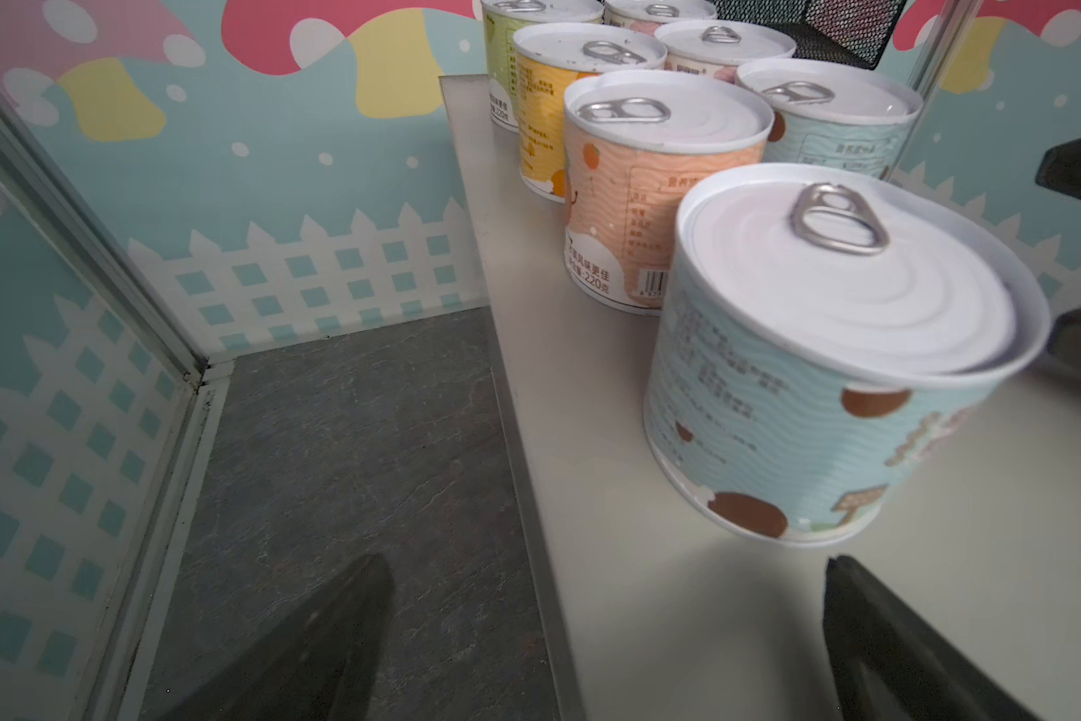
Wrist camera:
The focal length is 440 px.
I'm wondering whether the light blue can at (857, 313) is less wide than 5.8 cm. no
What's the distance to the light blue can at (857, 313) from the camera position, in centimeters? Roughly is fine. 8 cm
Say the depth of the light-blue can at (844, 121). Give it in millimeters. 159 mm
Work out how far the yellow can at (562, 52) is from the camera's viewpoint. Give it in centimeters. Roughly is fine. 20 cm
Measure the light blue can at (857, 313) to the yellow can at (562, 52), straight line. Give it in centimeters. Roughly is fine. 18 cm
